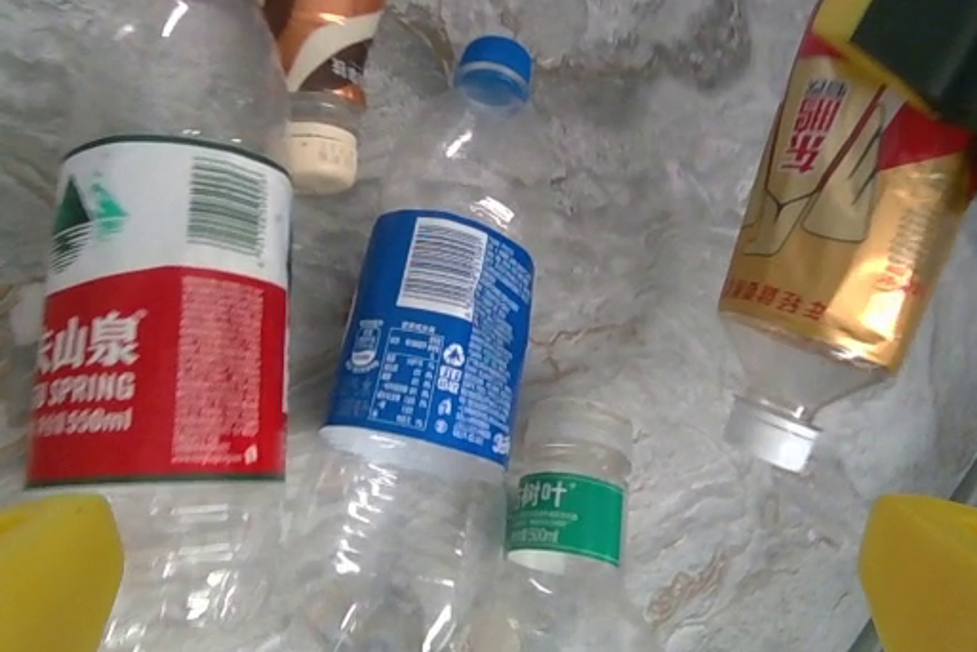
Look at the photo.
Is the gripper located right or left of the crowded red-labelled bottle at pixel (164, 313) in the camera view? right
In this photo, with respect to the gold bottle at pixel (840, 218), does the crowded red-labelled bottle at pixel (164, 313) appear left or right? left
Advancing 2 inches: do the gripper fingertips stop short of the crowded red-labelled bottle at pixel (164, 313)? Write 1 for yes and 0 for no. 1
